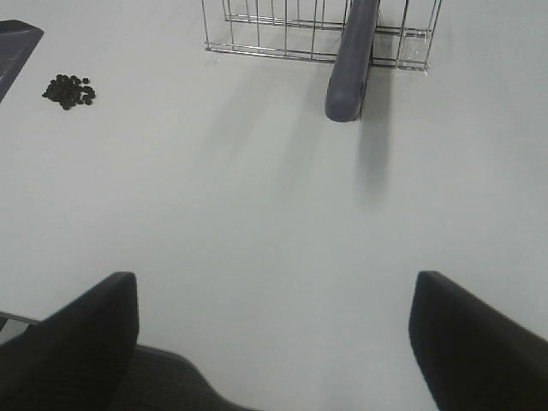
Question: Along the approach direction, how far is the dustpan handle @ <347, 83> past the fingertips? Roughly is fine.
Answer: 23 centimeters

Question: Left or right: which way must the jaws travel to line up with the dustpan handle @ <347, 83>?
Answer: Right

